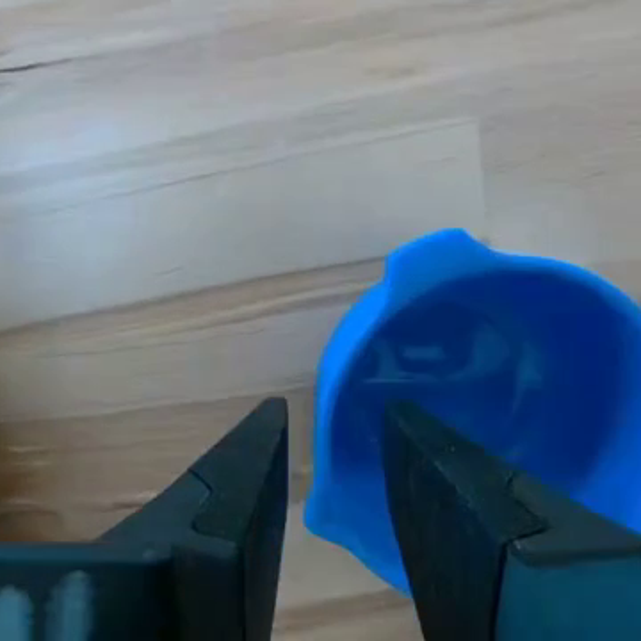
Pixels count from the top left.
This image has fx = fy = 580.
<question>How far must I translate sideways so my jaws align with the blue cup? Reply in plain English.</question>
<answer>That's 4.3 centimeters to the right.</answer>
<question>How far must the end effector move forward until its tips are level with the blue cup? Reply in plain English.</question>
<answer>Close to 4.1 centimeters.</answer>
